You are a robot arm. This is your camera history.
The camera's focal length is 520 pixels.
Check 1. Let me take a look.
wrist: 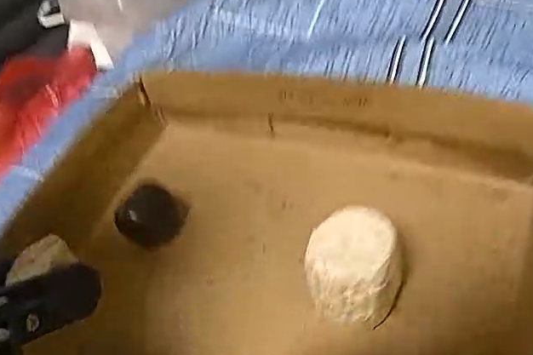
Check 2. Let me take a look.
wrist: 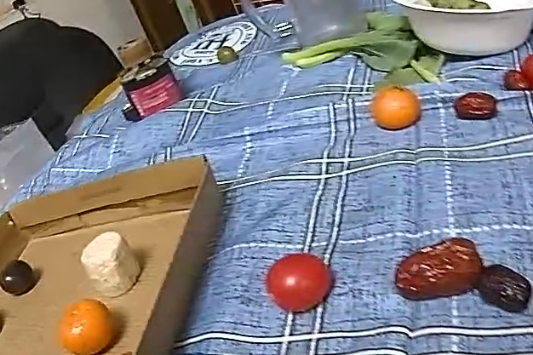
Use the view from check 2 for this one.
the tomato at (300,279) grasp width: 3.5 cm
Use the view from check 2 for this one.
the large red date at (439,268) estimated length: 4.3 cm
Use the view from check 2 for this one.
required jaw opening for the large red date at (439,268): 2.5 cm
